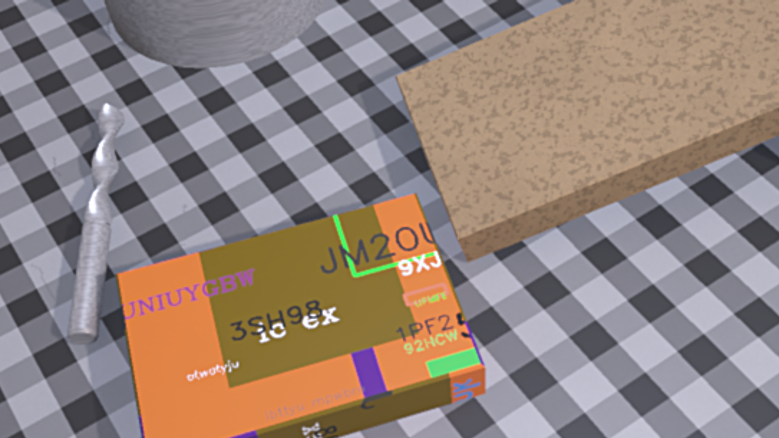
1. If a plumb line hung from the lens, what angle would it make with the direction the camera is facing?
39°
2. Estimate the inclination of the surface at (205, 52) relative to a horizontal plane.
90°
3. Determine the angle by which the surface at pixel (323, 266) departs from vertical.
90°
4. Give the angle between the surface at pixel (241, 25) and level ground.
90°
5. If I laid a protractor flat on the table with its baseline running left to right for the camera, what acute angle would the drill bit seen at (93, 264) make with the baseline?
87°
